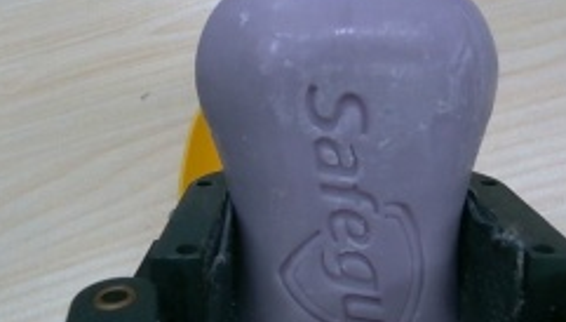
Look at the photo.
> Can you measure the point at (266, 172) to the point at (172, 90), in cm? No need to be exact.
Around 18 cm, point to point.
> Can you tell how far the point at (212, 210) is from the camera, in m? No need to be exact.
About 0.08 m from the camera.
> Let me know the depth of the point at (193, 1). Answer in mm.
That's 266 mm.
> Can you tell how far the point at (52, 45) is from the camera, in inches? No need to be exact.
Close to 10 in.
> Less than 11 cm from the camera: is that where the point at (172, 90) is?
nope
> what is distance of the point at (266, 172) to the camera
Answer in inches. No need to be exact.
It's roughly 3 in from the lens.
